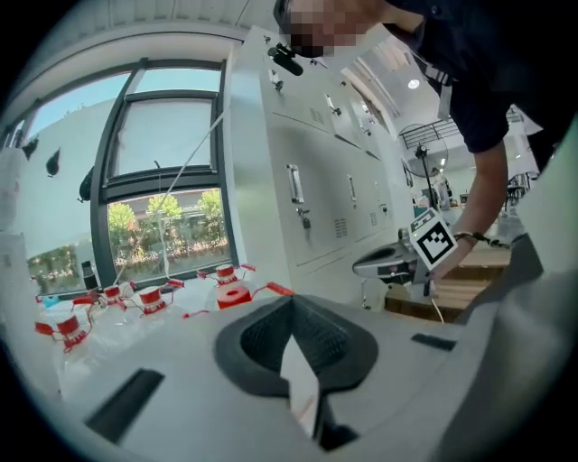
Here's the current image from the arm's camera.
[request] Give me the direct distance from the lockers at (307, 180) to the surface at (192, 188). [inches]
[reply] 31.8 inches
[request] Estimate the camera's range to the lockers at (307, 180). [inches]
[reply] Maybe 16.0 inches.
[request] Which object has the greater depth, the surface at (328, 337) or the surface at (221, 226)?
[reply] Farther: the surface at (221, 226)
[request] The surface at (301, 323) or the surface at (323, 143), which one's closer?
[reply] The surface at (301, 323), it seems.
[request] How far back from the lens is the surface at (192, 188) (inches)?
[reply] 30.6 inches.
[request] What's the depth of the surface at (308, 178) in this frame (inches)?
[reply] The surface at (308, 178) sits about 16.2 inches away.
